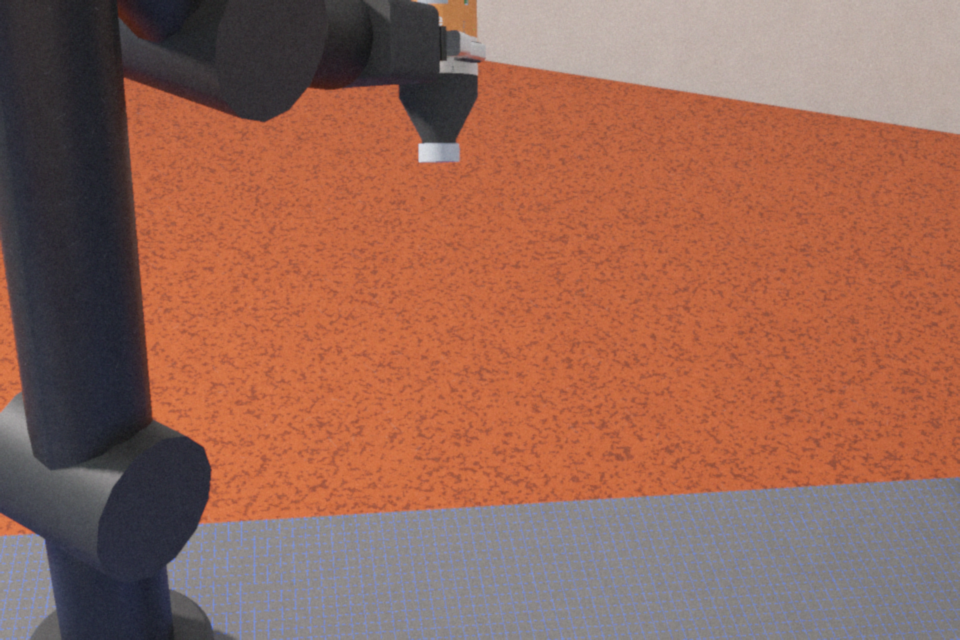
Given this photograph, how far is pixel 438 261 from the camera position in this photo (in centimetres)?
276.7

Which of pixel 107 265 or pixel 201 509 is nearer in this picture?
pixel 107 265

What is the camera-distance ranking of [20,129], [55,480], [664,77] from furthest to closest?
[664,77]
[55,480]
[20,129]

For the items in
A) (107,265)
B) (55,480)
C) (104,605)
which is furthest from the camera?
(104,605)

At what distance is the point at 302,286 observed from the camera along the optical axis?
105.08 inches

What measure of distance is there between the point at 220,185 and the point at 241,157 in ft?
0.46

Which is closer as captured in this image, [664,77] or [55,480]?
[55,480]

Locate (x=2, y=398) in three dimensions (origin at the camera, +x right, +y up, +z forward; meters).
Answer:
(-0.786, -0.129, 2.333)

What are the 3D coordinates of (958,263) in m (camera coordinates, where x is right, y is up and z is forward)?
(0.958, 0.113, 2.837)

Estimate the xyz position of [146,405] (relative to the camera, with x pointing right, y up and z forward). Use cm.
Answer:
(-20.0, -5.1, 84.9)

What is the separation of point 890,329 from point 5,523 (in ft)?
5.17

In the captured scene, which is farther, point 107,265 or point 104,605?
point 104,605

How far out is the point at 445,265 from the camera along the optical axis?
9.040ft

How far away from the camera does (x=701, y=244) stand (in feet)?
9.40

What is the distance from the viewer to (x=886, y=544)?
3.696 feet

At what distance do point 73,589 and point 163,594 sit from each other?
62mm

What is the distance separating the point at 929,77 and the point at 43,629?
9.279 feet

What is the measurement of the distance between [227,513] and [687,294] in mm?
1025

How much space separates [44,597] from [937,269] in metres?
2.18

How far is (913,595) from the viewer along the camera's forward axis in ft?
3.54

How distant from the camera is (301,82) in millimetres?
839

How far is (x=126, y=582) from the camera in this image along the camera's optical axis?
857 mm

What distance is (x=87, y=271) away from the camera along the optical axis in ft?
2.52
